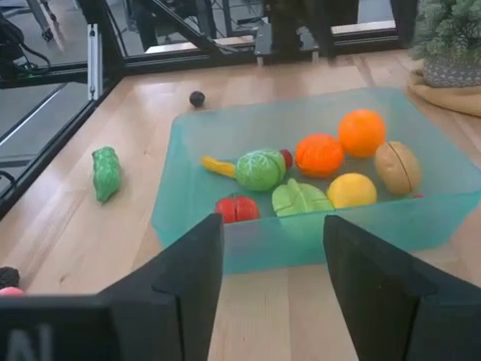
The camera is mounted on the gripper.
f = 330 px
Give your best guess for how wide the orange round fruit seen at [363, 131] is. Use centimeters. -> 4.9cm
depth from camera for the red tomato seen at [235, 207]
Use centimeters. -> 28.4cm
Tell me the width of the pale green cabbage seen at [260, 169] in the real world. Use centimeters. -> 5.2cm
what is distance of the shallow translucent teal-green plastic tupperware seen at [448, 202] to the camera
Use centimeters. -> 23.1cm
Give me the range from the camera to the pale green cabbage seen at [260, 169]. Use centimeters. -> 32.8cm
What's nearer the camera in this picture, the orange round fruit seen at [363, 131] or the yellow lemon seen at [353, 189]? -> the yellow lemon
